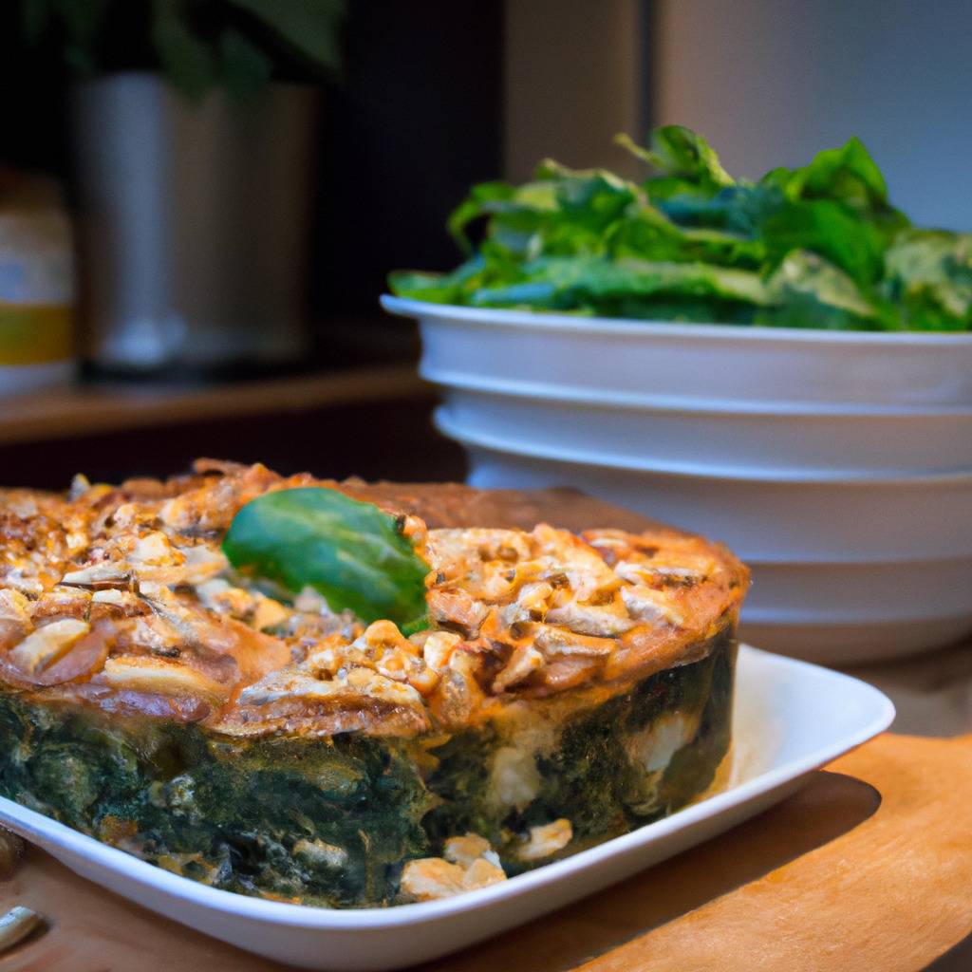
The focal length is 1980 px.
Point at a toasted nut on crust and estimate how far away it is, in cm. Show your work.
Pixel: (158, 677)
Edges: (103, 669), (223, 688)
Size in pixels = √((223 - 103)² + (688 - 669)²) = 121 px
Physical size ≈ 2.4 cm
Depth = focal length × physical size / size in pixels = 1980 × 2.4 / 121 = 39.3 cm
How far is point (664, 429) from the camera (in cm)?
54.7
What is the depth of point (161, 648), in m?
0.404
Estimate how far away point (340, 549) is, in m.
0.437
